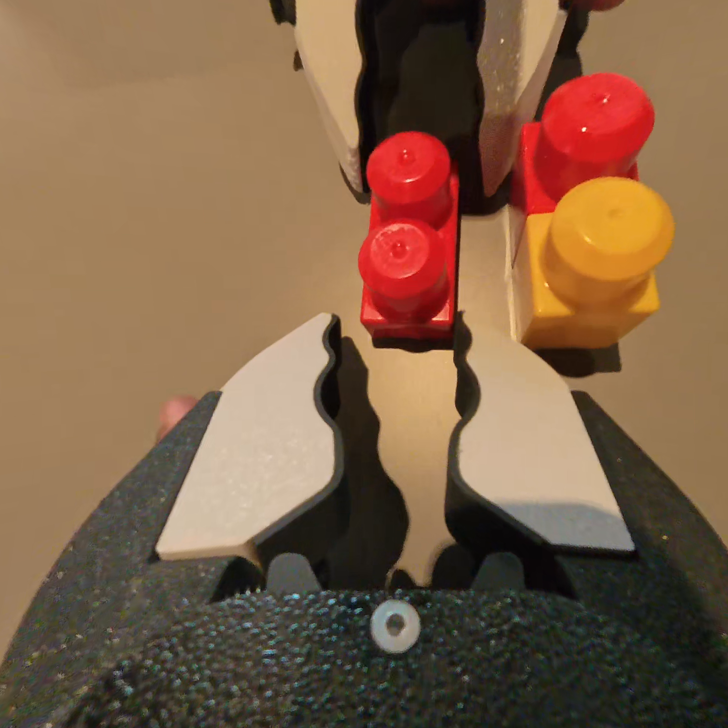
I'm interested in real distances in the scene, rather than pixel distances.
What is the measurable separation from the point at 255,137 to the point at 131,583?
0.617 ft

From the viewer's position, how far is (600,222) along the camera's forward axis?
86 mm

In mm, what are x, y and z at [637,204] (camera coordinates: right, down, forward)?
(62, -36, 85)

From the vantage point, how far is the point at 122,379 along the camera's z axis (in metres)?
0.175

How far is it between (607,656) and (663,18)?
9.16 inches

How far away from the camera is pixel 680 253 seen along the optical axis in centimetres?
13.4

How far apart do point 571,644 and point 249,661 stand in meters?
0.037

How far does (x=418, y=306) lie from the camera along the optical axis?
12.4cm

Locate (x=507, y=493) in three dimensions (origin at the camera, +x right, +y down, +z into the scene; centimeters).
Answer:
(2.5, 2.2, 6.8)

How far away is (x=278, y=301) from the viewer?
0.167m

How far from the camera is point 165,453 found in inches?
3.18

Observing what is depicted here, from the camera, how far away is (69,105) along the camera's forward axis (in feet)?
0.726

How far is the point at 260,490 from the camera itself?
72 millimetres

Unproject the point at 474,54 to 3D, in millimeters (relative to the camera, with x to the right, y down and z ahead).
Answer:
(50, -139, 173)

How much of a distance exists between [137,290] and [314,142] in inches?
3.99

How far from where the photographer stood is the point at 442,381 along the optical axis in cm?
14.4

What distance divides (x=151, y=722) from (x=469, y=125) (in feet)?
0.642

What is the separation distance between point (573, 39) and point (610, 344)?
0.139m
